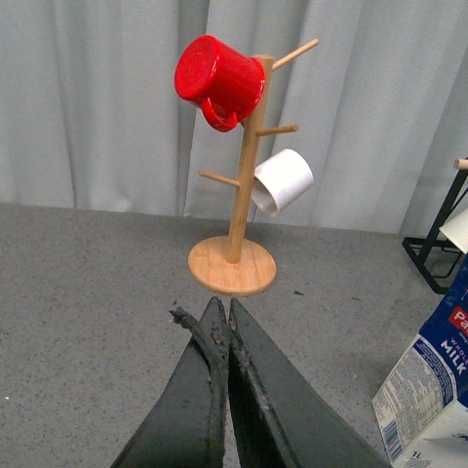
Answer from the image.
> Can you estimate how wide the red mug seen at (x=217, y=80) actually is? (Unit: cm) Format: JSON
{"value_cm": 9.3}
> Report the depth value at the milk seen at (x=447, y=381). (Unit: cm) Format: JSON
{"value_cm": 30.8}
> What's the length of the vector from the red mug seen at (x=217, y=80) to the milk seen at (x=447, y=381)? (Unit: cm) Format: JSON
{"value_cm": 32.8}
